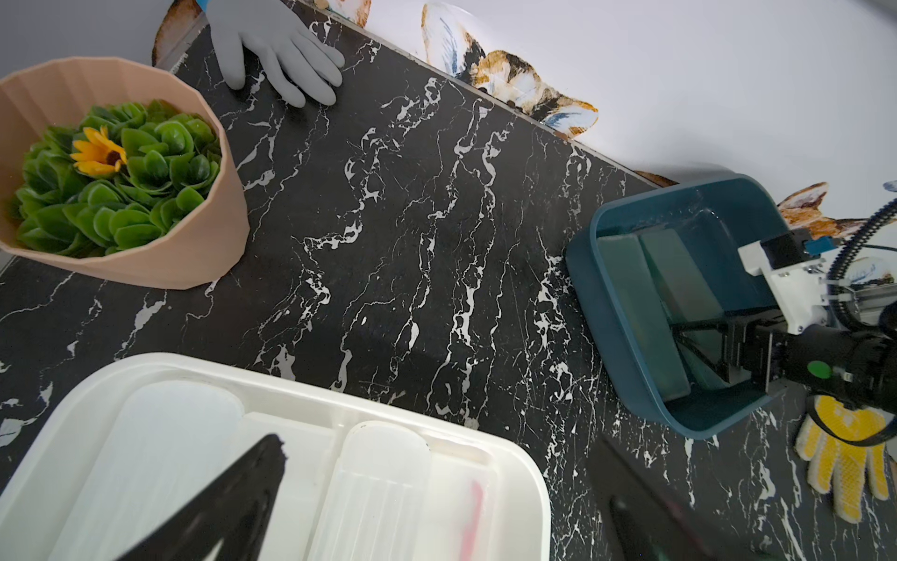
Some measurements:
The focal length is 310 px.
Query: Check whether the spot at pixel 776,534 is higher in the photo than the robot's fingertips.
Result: No.
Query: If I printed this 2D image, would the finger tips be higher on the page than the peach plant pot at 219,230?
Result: No.
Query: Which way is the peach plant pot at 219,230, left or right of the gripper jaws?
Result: I'd say left.
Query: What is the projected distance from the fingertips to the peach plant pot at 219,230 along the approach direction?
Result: About 0.162 metres, forward only.
